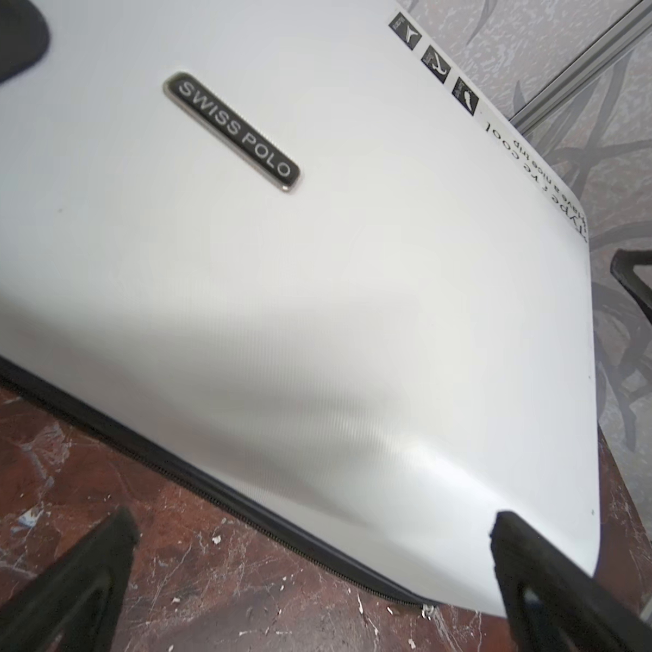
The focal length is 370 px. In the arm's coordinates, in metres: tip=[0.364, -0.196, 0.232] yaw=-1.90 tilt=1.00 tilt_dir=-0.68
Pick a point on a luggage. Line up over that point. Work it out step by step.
Luggage: pixel (244, 283)
Going straight down, the gripper lands at: (167, 520)
Offset right in the picture ≈ -0.018 m (as if seen from straight overhead; perspective puts the point's pixel right of the landing spot)
Offset up in the picture ≈ 0.072 m
Picture right, in the arm's axes = (cos(yaw), sin(yaw)) = (cos(-1.90), sin(-1.90)) = (-0.323, -0.946)
Picture up, in the arm's axes = (-sin(yaw), cos(yaw)) = (0.946, -0.323)
Move = offset right × picture right + offset up × picture up = -0.018 × (-0.323, -0.946) + 0.072 × (0.946, -0.323) = (0.074, -0.006) m
Target = tip + move = (0.364, -0.196) + (0.074, -0.006) = (0.438, -0.202) m
Length of the move = √(0.074² + (-0.006)²) = 0.074 m
Already lined up (within 0.02 m)? 0.074 ≥ 0.02, so no
